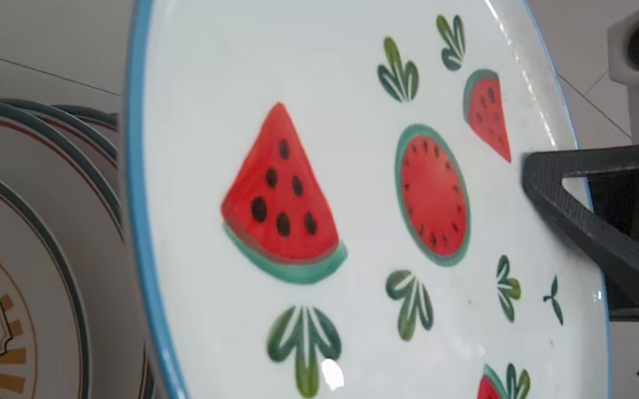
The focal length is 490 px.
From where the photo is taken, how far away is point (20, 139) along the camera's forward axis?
23.0 centimetres

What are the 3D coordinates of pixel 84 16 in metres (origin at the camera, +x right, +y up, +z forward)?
(-0.245, 0.174, 0.536)

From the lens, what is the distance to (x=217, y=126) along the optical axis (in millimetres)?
91

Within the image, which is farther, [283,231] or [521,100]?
[521,100]

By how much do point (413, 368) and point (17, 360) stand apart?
0.189 m

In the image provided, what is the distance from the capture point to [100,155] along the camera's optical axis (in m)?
0.235

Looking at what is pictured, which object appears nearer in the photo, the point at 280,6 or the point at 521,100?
the point at 280,6

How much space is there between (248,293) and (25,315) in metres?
0.179

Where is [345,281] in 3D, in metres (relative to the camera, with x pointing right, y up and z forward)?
(0.006, -0.019, 0.116)

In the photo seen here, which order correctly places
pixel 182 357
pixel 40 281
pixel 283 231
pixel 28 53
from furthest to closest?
pixel 28 53 → pixel 40 281 → pixel 283 231 → pixel 182 357

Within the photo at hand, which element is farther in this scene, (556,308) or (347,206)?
(556,308)

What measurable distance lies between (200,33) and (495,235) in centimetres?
12.8

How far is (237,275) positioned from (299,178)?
2.9 centimetres

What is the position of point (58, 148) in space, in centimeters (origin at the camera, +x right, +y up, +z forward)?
(-11.9, 2.1, 22.7)

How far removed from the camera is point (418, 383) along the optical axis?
12.8cm

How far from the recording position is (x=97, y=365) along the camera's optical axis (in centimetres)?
21.5

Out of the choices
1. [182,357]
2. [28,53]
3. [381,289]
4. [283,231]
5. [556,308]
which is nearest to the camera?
[182,357]

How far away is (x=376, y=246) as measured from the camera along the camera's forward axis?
0.129 metres

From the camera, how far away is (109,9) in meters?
0.550

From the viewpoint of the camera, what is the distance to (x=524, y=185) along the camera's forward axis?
20.1 cm

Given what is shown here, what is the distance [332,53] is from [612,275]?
15.7cm

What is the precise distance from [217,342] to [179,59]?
4.6 centimetres

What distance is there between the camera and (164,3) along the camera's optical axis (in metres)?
0.085
